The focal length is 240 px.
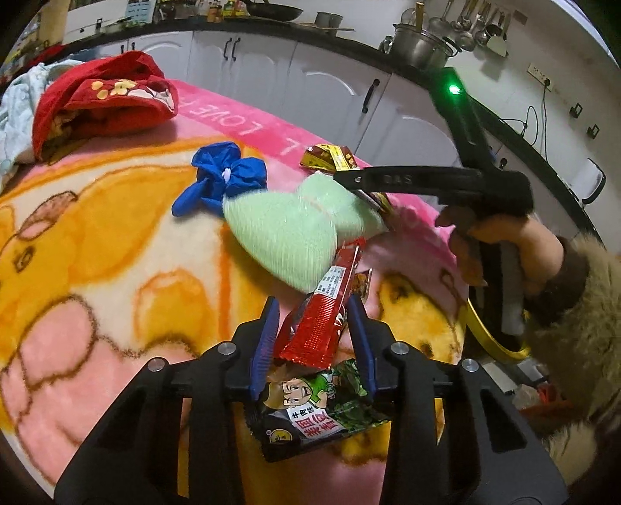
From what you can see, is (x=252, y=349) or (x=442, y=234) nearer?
(x=252, y=349)

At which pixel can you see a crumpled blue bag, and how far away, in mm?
(225, 175), 183 mm

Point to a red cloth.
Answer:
(105, 101)

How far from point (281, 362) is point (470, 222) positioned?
0.158 metres

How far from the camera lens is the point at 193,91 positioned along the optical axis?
14.46 inches

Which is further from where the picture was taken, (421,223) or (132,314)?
(421,223)

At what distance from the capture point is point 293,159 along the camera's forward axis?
0.905ft

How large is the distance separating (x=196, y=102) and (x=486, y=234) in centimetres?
44.7

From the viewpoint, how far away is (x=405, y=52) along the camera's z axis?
0.592 metres

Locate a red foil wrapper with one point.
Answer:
(322, 315)

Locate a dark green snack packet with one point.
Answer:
[311,412]

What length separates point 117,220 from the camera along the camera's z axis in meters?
0.149

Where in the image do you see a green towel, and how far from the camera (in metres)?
[295, 225], 0.152 metres

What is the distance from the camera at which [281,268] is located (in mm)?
138

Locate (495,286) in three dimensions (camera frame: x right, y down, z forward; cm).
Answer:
(14.5, 3.1, 14.4)

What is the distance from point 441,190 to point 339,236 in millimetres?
80

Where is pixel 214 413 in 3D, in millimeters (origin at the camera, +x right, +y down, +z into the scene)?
(-26, 45, 49)

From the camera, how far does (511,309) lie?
0.440ft

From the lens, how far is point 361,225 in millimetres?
191

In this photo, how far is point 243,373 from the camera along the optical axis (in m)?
0.068

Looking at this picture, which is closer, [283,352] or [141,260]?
[283,352]

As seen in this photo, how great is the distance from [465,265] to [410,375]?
14.1 centimetres
